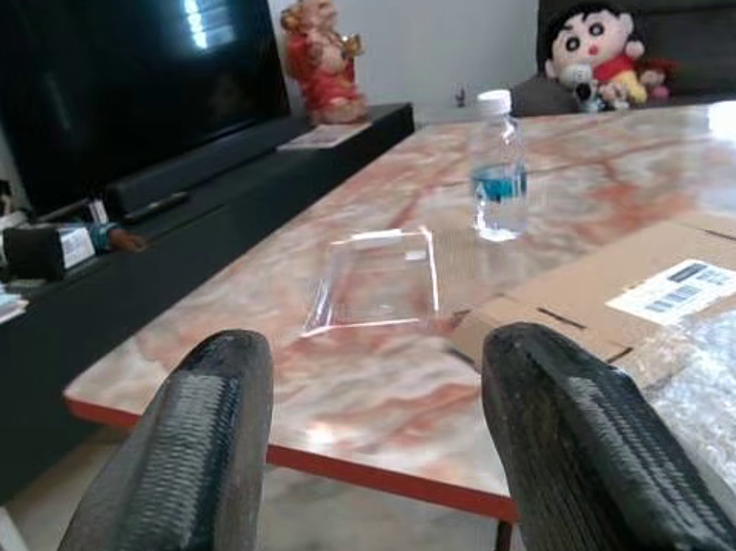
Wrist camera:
**Question:** To centre the bottle at [500, 184] in the photo, should the camera be panned right or left? Answer in JSON.
**Answer:** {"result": "right"}

**Question:** Which side edge of the image is the bottle at [500, 184] close to, left or right? Answer in JSON.
**Answer:** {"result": "right"}

